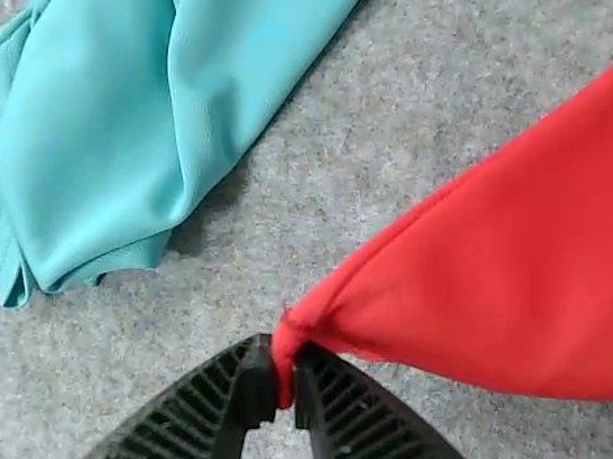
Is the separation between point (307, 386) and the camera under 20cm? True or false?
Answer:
True
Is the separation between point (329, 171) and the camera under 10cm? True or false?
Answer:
False
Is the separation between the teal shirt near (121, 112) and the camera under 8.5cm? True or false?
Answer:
False
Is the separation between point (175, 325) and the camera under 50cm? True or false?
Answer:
True
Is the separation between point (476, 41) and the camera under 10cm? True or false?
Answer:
False
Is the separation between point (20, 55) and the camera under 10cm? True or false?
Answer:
False
